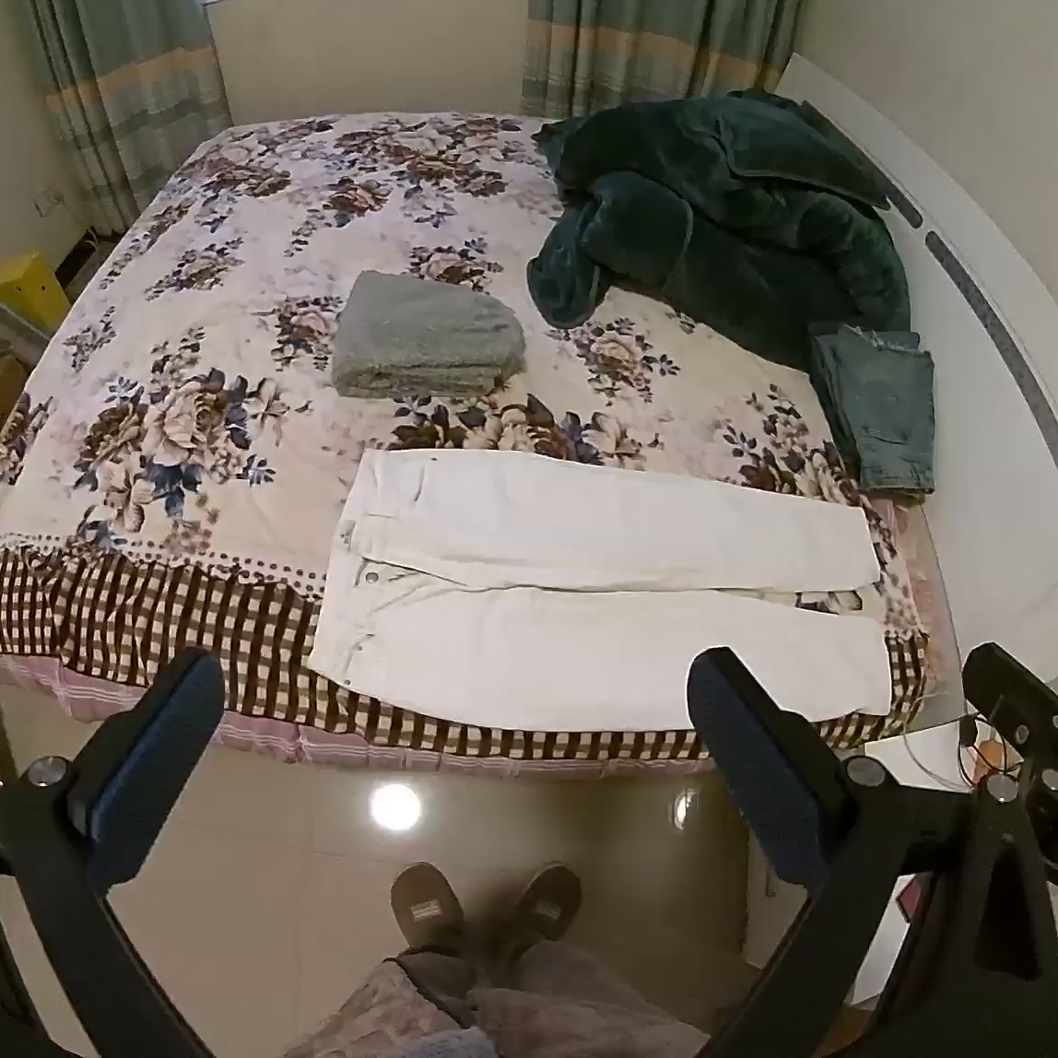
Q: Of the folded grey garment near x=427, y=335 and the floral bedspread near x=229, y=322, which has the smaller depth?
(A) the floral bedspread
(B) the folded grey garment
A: (B)
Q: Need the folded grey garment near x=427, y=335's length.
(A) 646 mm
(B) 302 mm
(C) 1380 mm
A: (B)
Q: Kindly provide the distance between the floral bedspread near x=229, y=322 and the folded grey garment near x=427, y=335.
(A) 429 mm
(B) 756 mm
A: (A)
